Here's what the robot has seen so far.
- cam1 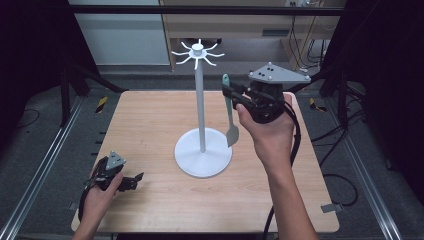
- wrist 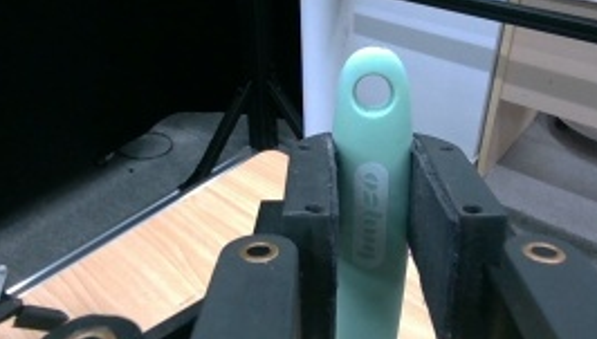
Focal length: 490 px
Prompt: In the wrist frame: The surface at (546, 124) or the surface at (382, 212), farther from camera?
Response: the surface at (546, 124)

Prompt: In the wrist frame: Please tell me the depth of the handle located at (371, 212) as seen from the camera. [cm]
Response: 10 cm

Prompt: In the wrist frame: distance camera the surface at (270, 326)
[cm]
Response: 6 cm

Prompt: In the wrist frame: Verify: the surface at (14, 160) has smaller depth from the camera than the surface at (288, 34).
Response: yes

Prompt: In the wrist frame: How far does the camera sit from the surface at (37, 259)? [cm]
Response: 146 cm

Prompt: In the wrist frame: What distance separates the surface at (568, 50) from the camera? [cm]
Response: 127 cm

